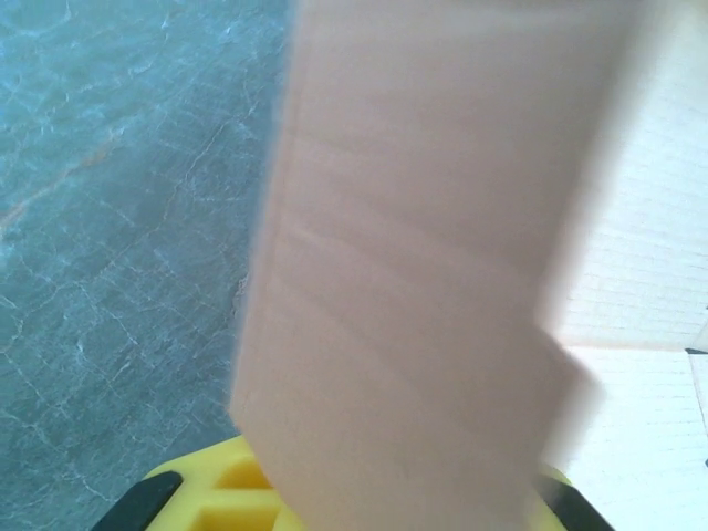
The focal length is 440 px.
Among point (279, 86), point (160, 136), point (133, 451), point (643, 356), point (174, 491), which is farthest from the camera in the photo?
point (279, 86)

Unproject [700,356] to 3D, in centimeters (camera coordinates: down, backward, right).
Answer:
(3.9, -18.4, 15.1)

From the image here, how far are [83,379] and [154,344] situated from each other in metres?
0.03

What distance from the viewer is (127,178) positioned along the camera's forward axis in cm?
21.1

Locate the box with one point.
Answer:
[431, 277]

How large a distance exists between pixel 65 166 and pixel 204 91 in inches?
3.30

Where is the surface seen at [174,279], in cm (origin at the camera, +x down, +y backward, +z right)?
(0.6, -19.0, -7.6)

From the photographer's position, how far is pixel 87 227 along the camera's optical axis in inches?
7.71

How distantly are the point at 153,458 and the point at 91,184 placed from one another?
5.17 inches

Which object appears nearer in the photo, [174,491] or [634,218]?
[174,491]

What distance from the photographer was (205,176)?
8.59 inches

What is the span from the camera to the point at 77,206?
20.0cm

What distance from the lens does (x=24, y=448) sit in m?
0.15

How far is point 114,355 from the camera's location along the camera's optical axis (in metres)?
0.17

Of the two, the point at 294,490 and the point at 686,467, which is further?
the point at 686,467

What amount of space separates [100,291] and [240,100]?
5.17 inches

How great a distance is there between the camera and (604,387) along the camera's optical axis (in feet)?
0.55

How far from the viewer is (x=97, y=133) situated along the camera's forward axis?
22.2cm
